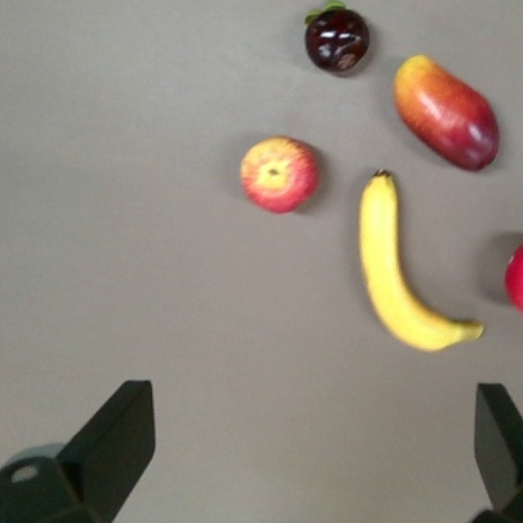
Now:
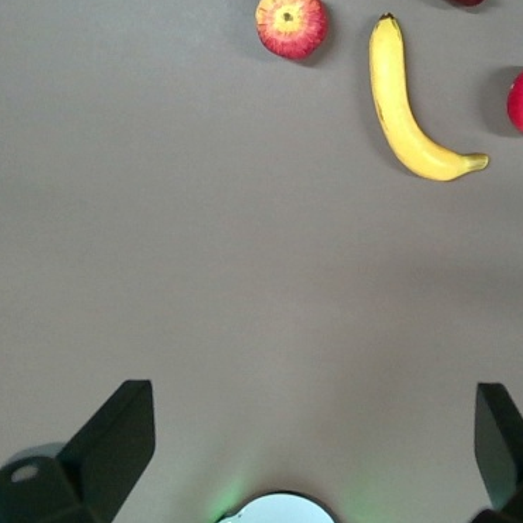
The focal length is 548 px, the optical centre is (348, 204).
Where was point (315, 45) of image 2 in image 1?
[300, 201]
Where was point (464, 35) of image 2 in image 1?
[464, 196]
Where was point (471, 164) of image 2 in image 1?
[463, 333]
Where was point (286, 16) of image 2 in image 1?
[272, 171]
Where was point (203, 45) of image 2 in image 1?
[191, 182]
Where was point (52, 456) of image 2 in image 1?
on the gripper
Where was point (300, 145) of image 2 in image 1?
[283, 293]
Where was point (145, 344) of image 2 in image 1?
hidden
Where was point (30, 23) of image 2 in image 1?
[21, 144]
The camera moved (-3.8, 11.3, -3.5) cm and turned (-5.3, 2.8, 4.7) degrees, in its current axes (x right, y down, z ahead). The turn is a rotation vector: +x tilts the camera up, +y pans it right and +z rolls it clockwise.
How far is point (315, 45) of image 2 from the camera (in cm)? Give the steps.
Match in image 1: (300, 201)
Lens distortion: small
Without the rotation = (300, 201) rotated by (5.3, -2.8, -4.7) degrees = (270, 155)
Shift in y = 155 − 45 = 110 px
Pixels from centre = 155 − 204 = -49 px
Depth = (focal length × move down − pixels from centre × move ahead) ÷ shift = (548 × 11.3 − (-49) × (-3.5)) ÷ 110 = (6192.4 − 171.5) ÷ 110 = 6020.9 ÷ 110 = 54.7 cm
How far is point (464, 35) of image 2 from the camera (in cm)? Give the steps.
Match in image 1: (464, 196)
Lens distortion: small
Without the rotation = (464, 196) rotated by (5.3, -2.8, -4.7) degrees = (434, 137)
Shift in y = 137 − 35 = 102 px
Pixels from centre = 137 − 204 = -67 px
Depth = (focal length × move down − pixels from centre × move ahead) ÷ shift = (548 × 11.3 − (-67) × (-3.5)) ÷ 102 = (6192.4 − 234.5) ÷ 102 = 5957.9 ÷ 102 = 58.4 cm
